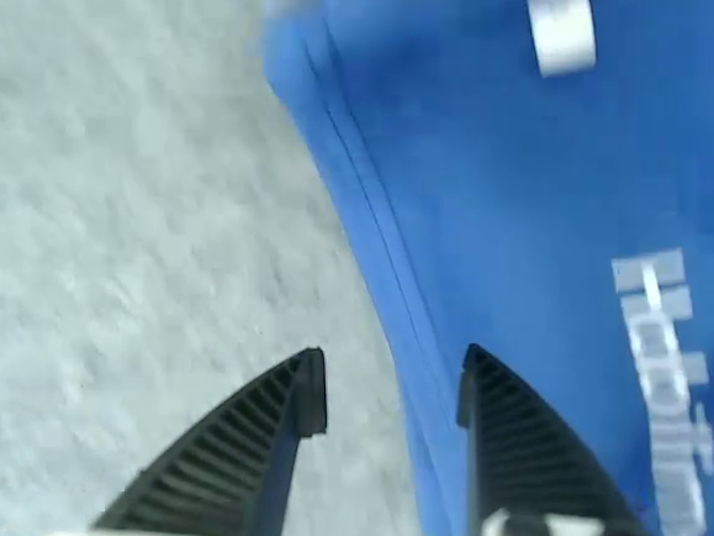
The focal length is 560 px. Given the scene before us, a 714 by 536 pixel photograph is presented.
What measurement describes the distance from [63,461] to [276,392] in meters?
0.125

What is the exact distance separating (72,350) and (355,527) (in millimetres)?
122

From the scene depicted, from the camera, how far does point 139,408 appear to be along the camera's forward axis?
0.623 feet

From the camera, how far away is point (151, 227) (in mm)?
162

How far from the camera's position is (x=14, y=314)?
0.173 meters

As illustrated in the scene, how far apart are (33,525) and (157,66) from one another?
18.2 cm

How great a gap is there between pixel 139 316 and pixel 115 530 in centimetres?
10.2

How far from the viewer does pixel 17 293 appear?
6.68 inches

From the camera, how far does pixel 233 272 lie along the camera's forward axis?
168mm

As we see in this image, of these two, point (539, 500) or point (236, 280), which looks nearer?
point (539, 500)

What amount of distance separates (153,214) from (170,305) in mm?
30

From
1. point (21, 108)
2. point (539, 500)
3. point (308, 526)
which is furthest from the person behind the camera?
point (308, 526)

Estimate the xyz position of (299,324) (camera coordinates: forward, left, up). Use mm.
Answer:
(176, 18, -18)

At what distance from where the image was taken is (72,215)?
0.160 m

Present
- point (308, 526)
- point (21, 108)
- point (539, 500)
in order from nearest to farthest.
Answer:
point (539, 500), point (21, 108), point (308, 526)

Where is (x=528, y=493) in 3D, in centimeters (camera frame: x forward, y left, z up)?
(8.5, -2.6, -3.4)

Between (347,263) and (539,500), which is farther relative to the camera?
(347,263)

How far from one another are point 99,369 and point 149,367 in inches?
0.65

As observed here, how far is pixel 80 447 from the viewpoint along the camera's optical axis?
19.3 centimetres

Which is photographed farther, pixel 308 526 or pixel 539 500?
pixel 308 526

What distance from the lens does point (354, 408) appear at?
191 mm

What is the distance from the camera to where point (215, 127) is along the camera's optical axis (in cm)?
15.0

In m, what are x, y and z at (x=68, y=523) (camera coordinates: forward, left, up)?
(0.215, 0.111, -0.098)
